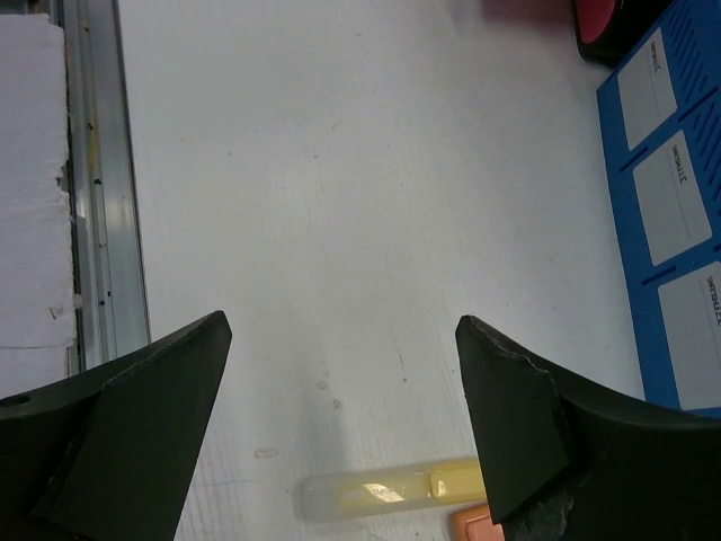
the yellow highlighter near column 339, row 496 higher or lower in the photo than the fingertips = lower
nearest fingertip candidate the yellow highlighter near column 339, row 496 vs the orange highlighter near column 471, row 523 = the yellow highlighter
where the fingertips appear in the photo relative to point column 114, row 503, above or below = above
